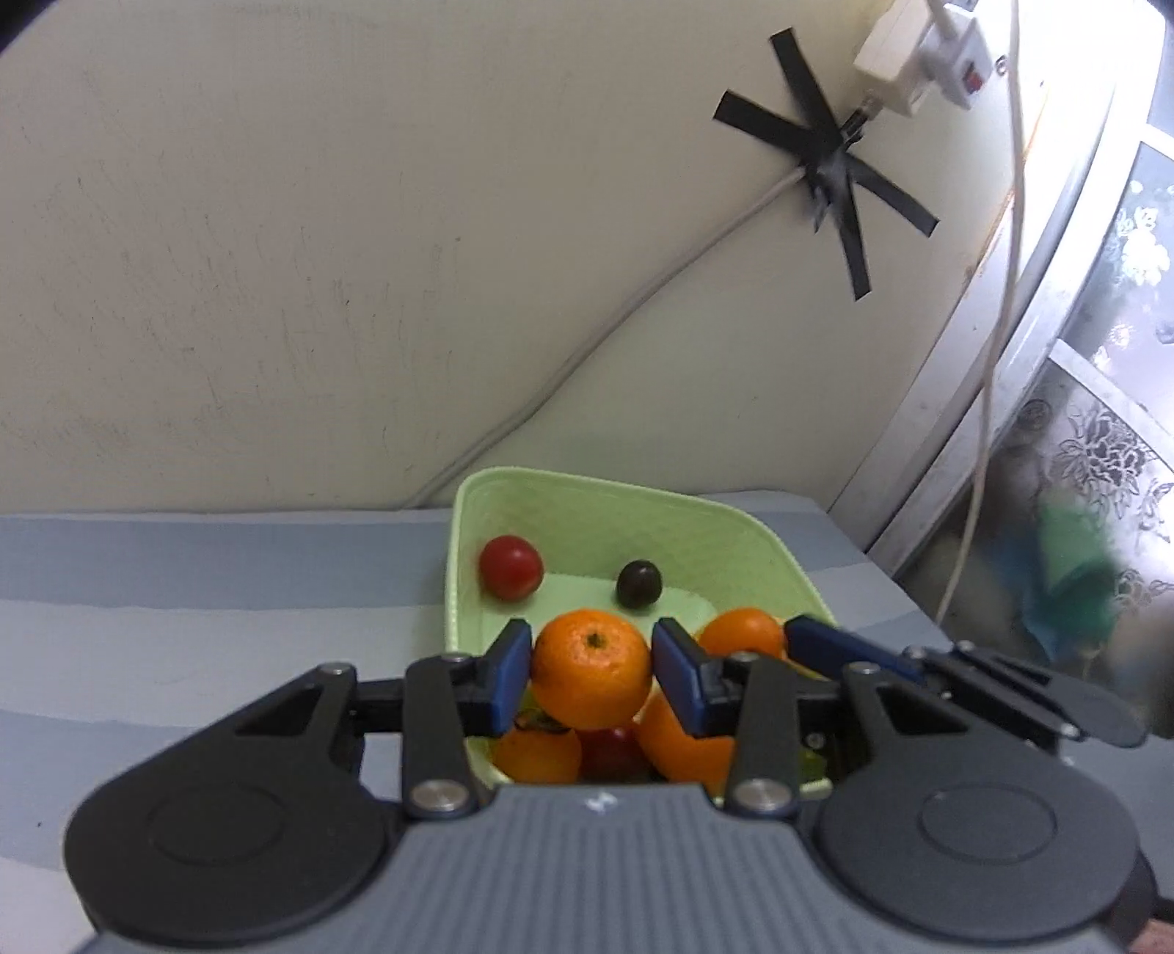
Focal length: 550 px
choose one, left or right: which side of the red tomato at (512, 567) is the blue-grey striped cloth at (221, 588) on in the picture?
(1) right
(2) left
(2) left
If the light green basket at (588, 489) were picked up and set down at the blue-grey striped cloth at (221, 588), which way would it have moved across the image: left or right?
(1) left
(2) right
(1) left
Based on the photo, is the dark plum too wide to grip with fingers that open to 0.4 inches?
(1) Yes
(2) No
(1) Yes
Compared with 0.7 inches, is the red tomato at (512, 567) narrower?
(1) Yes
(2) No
(2) No
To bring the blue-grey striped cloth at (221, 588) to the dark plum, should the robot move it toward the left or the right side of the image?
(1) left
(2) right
(2) right
